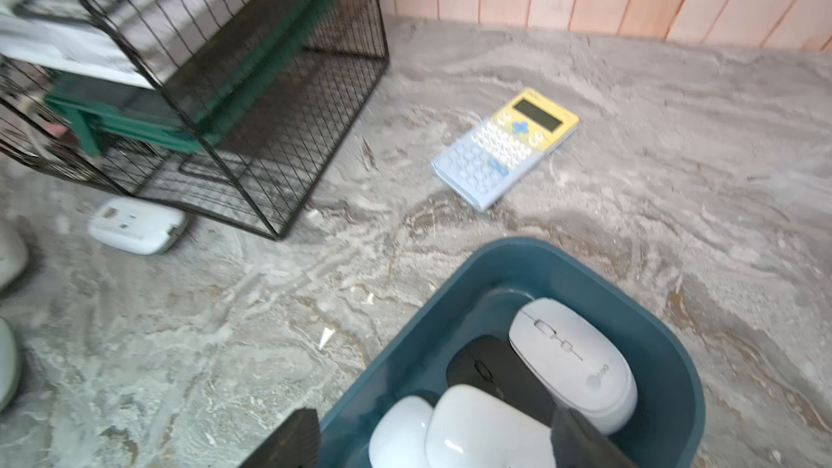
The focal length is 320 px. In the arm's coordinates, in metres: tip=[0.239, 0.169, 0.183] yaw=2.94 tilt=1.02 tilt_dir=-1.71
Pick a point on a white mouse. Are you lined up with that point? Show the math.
White mouse: pixel (565, 350)
Spot straight below the gripper: (460, 440)
Gap right in the image ≈ 0.080 m
Gap up in the image ≈ 0.055 m
Image right, in the arm's axes = (cos(yaw), sin(yaw)) = (cos(2.94), sin(2.94)) = (-0.980, 0.200)
Image up, in the arm's axes = (-sin(yaw), cos(yaw)) = (-0.200, -0.980)
Move = gap right · image right + gap up · image up = 0.080 · (-0.980, 0.200) + 0.055 · (-0.200, -0.980) = (-0.089, -0.038) m
New position = tip + move = (0.239, 0.169) + (-0.089, -0.038) = (0.150, 0.131) m
Length of the move = √((-0.089)² + (-0.038)²) = 0.097 m
Lined up (within 0.02 m)? 0.097 ≥ 0.02, so no
